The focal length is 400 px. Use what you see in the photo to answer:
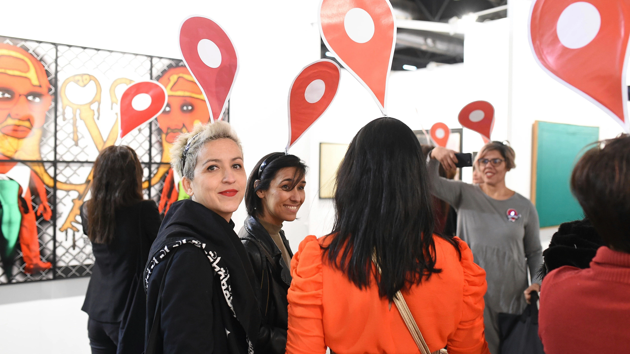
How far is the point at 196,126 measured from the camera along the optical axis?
1.43 meters

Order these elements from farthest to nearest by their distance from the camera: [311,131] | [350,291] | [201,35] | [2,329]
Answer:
[311,131] > [2,329] > [201,35] > [350,291]

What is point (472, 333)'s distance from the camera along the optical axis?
3.69ft

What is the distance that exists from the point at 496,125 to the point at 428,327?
2.86 metres

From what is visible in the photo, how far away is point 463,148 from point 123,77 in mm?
3344

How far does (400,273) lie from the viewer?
39.4 inches

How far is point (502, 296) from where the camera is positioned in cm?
234

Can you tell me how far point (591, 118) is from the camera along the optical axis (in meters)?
3.55

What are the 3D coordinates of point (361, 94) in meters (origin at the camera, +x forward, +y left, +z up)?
(4.72, -0.56, 0.99)

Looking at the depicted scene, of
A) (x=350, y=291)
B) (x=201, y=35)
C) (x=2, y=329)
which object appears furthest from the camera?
(x=2, y=329)

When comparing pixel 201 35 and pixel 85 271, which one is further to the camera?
pixel 85 271

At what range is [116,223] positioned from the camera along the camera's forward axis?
2260mm

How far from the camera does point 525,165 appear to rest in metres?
3.46

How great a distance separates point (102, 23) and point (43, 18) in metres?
0.37

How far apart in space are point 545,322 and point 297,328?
23.1 inches

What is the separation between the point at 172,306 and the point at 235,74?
127cm

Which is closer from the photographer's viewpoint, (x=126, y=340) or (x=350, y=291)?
(x=350, y=291)

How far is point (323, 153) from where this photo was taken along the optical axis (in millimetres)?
4199

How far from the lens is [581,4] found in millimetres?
1256

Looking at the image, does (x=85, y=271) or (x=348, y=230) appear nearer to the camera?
(x=348, y=230)

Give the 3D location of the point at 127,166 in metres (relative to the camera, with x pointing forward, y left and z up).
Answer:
(2.33, 1.10, 0.06)

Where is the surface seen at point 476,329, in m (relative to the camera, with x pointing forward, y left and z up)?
(1.13, -0.46, -0.43)

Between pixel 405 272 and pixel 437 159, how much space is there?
4.77ft
